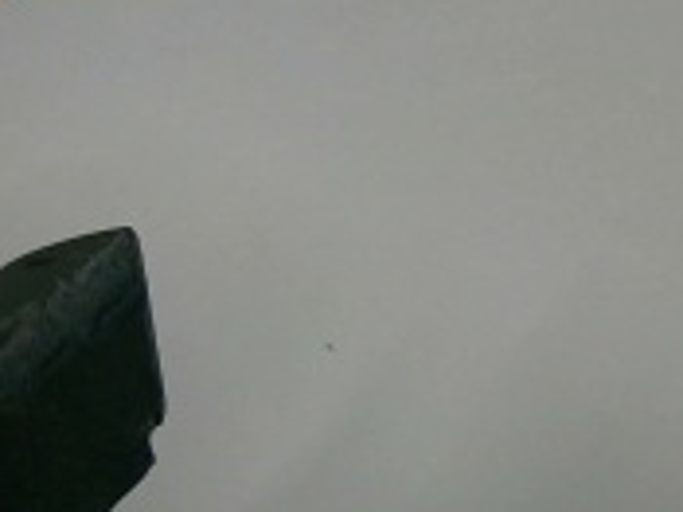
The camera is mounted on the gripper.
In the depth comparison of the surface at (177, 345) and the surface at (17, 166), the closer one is the surface at (177, 345).
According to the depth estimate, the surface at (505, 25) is 27.7 cm from the camera.
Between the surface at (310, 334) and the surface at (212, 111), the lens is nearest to the surface at (310, 334).
